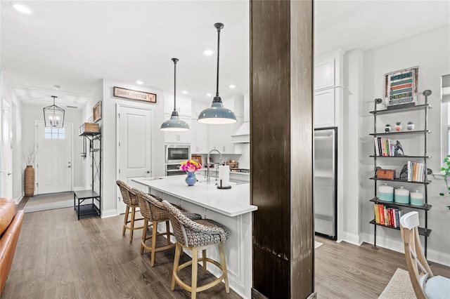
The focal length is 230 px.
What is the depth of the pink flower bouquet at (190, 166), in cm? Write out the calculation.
Edges: (179, 166), (201, 166)
Real size ≈ 29.2 cm
Size in pixels = 201 − 179 = 22 px
Depth = focal length × real size / size in pixels = 230 × 29.2 / 22 = 305.3 cm
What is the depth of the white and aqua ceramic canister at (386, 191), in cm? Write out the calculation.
Edges: (385, 183), (385, 201)
Real size ≈ 23.5 cm
Size in pixels = 201 − 183 = 18 px
Depth = focal length × real size / size in pixels = 230 × 23.5 / 18 = 300.3 cm
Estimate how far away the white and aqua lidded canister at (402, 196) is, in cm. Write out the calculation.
Edges: (401, 186), (401, 203)
Real size ≈ 22.0 cm
Size in pixels = 203 − 186 = 17 px
Depth = focal length × real size / size in pixels = 230 × 22.0 / 17 = 297.6 cm
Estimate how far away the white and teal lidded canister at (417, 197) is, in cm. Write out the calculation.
Edges: (417, 190), (417, 206)
Real size ≈ 19.4 cm
Size in pixels = 206 − 190 = 16 px
Depth = focal length × real size / size in pixels = 230 × 19.4 / 16 = 278.9 cm
